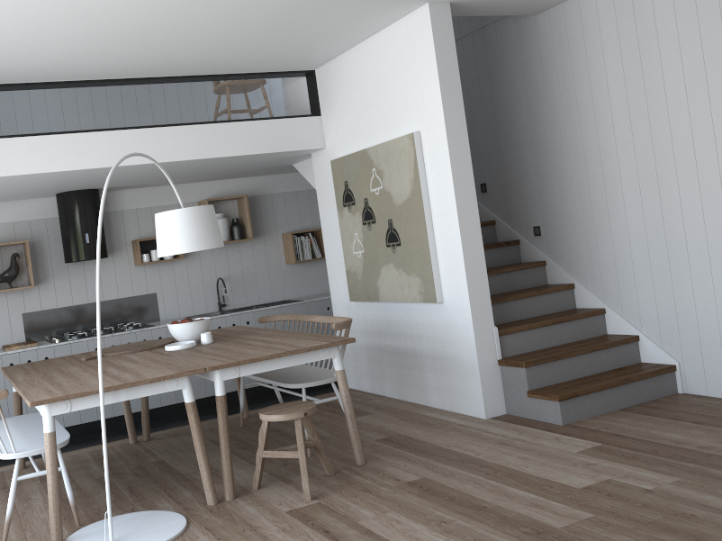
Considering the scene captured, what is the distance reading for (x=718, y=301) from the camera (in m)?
5.28

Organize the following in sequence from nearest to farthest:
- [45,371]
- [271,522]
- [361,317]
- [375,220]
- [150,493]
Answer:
[271,522] < [150,493] < [45,371] < [375,220] < [361,317]

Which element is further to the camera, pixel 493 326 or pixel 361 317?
pixel 361 317

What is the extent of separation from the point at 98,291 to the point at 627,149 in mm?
3734

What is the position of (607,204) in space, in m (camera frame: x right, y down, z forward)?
(1.76, -0.48, 5.94)

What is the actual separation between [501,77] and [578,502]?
3935 millimetres

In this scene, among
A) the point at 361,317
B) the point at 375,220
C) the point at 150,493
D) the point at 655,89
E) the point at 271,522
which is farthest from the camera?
the point at 361,317

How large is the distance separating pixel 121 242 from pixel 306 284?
2.14 metres

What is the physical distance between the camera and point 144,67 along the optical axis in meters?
5.90

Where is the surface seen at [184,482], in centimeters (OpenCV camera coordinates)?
(-107, 130, 481)

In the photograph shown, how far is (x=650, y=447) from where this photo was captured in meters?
4.50

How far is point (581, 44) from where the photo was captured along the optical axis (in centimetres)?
592

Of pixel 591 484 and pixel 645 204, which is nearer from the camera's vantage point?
pixel 591 484

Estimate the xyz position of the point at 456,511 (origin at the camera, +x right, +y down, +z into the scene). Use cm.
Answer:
(45, 113, 384)

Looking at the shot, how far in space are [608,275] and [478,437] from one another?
173 cm

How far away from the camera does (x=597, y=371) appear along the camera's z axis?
567 centimetres

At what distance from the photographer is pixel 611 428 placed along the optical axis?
16.3 ft

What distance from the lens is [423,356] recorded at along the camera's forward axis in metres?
6.08

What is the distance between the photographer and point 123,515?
4.27 m

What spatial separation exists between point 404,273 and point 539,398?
54.0 inches

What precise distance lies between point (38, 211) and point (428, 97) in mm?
4205

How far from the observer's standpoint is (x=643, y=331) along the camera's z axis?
5832 mm

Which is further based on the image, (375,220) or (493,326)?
(375,220)
